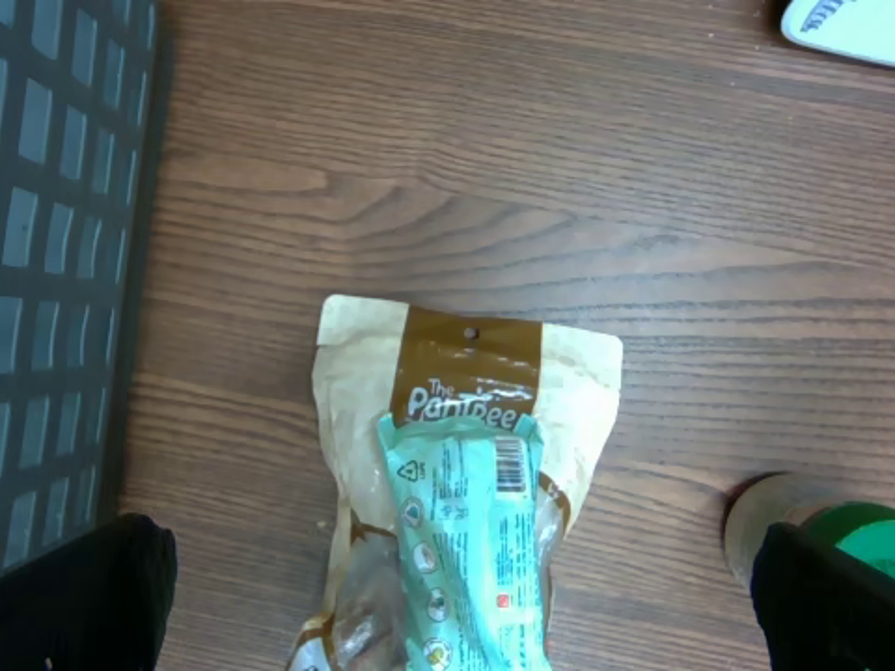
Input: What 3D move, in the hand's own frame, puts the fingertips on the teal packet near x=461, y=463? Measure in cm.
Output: right by 0.2 cm / down by 9.5 cm / forward by 14.4 cm
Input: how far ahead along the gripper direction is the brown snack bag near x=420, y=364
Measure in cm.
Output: 18.6 cm
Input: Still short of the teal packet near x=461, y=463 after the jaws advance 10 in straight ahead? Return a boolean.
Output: false
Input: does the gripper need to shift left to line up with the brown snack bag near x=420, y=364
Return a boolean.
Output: true
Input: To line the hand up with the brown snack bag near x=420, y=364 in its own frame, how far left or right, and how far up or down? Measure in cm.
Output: left by 1.7 cm / down by 6.8 cm
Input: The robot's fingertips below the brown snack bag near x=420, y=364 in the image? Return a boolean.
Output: true
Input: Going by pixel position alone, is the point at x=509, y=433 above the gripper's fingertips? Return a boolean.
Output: true
